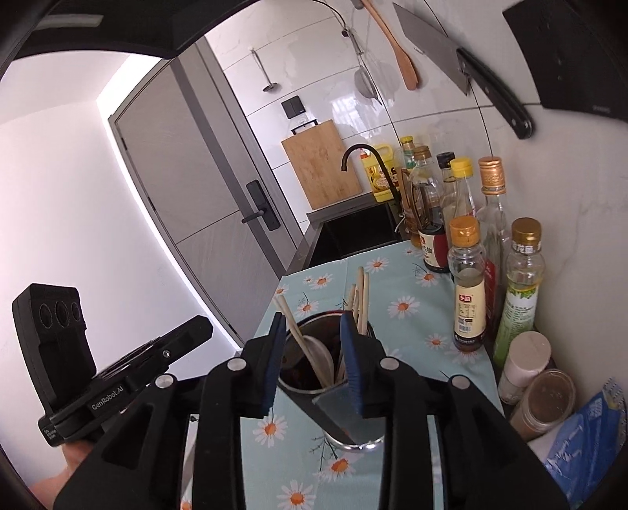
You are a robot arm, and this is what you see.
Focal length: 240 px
Q1. How far does the point at [174, 332] lie from the point of view of this shot? Tell me briefly.
A1. It's 14.7 cm away.

Q2. How far off is the point at [292, 292] from whoever took this picture? Tell me briefly.
A2. The camera is 66.9 cm from the point at [292, 292].

Q3. Straight-line distance, the point at [292, 292] to the point at [174, 332]? Tell me briefly.
A3. My estimate is 52.5 cm.

Q4. In this picture, how far from the camera is the point at [342, 174]? Tell me briefly.
A4. The depth is 103.3 cm.

Q5. Which is the more distant of the point at [348, 451] and the point at [116, 336]? Tell me briefly.
A5. The point at [116, 336], by depth.

Q6. Could you tell me how far apart the point at [116, 336] and the point at [348, 451] really are? Tell me briefly.
A6. 138.8 cm

